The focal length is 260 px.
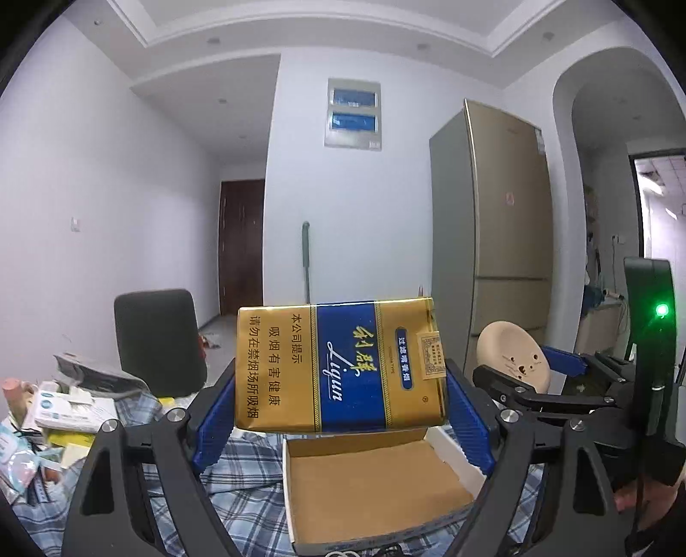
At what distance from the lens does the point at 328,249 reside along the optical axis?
55.49 inches

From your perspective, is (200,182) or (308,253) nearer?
(308,253)

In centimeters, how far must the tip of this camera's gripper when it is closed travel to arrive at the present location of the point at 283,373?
3.9

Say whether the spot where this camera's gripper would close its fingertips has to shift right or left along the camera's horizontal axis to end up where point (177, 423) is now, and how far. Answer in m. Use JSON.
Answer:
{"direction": "left", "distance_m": 0.054}

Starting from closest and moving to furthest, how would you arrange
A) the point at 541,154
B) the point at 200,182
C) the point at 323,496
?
the point at 323,496
the point at 541,154
the point at 200,182

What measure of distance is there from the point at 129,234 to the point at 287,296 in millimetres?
1550

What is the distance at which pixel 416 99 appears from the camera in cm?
133.3

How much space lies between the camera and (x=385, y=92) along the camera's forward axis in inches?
51.47

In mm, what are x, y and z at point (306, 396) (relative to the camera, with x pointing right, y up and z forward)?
(-14, -42, 96)

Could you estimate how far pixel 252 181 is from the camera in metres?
3.749

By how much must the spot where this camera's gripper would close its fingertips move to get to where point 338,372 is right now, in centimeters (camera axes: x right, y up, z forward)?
(-0.1, 0.2, -3.0)

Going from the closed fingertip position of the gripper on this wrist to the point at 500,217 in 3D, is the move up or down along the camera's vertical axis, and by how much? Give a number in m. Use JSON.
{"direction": "up", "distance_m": 0.346}

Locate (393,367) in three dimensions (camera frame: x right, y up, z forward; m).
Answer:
(0.021, -0.031, 0.102)

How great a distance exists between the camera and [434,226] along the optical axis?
142.4cm

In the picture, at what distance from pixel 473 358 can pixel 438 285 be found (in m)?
0.472

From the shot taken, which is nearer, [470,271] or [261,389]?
[261,389]

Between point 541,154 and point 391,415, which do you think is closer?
point 391,415

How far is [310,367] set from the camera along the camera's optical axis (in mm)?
101

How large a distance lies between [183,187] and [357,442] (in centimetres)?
318.6

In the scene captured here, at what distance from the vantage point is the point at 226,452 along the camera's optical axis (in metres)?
0.295

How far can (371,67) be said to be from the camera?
1267mm

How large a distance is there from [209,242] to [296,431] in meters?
3.972

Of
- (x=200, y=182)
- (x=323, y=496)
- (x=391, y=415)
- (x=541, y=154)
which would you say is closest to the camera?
(x=391, y=415)

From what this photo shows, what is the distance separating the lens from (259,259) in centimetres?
391.0

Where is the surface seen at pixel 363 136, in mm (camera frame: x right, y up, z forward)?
(119, 882, 1339)

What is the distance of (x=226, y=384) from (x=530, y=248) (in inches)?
51.62

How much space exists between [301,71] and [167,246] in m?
2.120
